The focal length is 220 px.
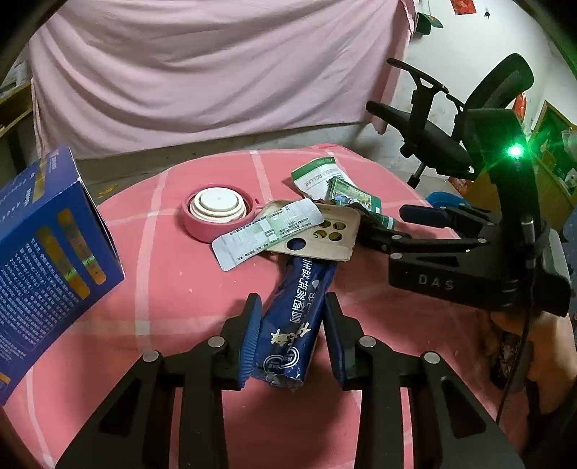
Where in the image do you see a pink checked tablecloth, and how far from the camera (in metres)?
[173, 274], 0.124 metres

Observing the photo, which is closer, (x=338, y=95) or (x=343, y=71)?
(x=343, y=71)

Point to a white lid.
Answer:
[216, 213]

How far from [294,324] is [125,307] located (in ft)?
0.327

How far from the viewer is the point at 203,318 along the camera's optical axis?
0.360 ft

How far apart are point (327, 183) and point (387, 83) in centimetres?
105.5

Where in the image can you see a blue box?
[43, 259]

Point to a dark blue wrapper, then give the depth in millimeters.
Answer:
(296, 318), 108 millimeters

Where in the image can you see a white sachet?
(267, 232)

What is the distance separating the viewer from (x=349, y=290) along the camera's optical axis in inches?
5.52

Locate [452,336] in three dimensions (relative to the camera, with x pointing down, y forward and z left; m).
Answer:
(0.068, 0.118, -0.119)

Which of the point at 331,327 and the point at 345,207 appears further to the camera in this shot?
the point at 345,207

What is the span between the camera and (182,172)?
0.206m

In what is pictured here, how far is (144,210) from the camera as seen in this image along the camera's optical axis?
158mm

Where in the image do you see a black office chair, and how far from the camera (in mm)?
(443,145), 546 mm

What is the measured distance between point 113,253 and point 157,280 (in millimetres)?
34

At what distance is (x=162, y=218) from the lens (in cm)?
15.4

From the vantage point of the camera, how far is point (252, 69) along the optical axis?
2.207 feet

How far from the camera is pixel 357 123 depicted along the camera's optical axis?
1045 millimetres

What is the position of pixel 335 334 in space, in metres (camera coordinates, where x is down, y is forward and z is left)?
(0.037, 0.083, -0.019)

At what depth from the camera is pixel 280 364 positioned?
0.091m

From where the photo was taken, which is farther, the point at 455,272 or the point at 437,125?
the point at 437,125

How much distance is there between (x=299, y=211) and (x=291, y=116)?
928 mm
